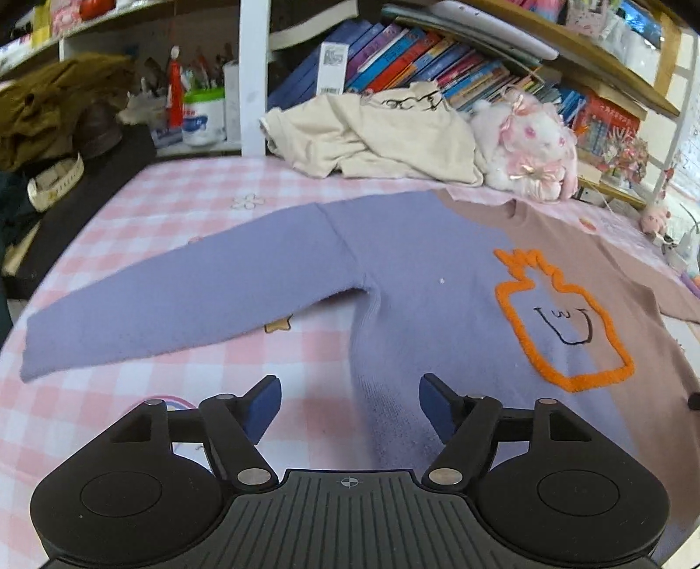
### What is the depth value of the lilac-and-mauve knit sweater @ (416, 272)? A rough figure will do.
~27 cm.

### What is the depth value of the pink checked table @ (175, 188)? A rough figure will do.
~37 cm.

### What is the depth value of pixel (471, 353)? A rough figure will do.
~22 cm.

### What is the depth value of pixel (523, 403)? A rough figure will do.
~19 cm.

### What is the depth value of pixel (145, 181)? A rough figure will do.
~39 cm.

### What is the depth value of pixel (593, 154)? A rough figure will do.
~53 cm.

